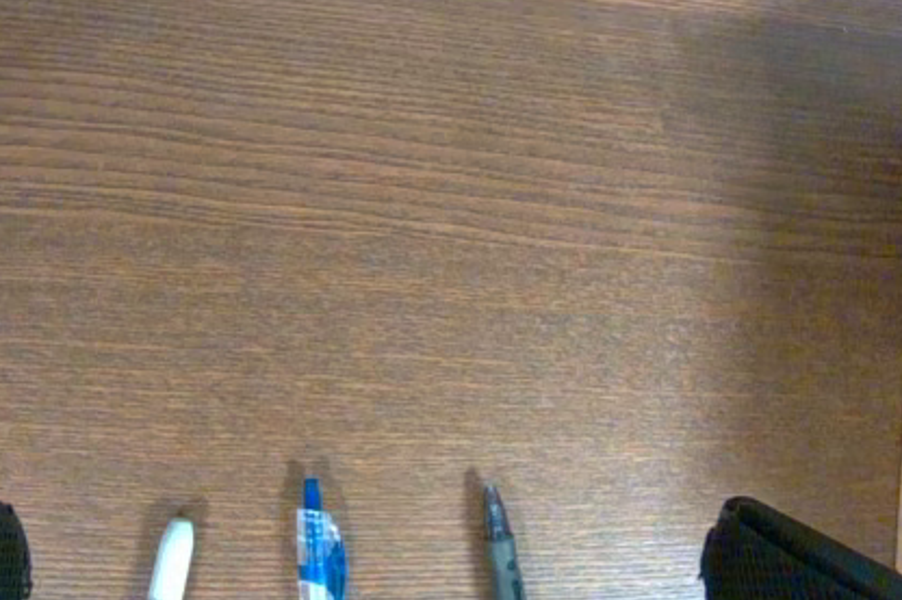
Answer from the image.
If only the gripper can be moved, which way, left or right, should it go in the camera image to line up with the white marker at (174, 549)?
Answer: left
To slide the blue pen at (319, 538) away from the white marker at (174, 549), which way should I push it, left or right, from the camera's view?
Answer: right
